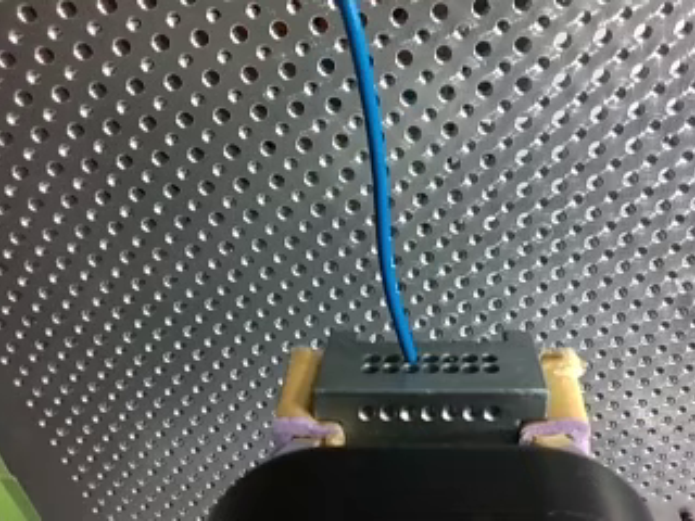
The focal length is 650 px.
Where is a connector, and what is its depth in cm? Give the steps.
Location: (428, 385)
Edges: (313, 389), (544, 389)
Size in the image = 544 - 313 = 231 px
Physical size ≈ 3.9 cm
Distance from the camera = focal length * physical size / size in the image = 650 * 3.9 / 231 = 11.0 cm
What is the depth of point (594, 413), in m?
0.474
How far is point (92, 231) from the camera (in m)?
0.387
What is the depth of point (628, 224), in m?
0.389
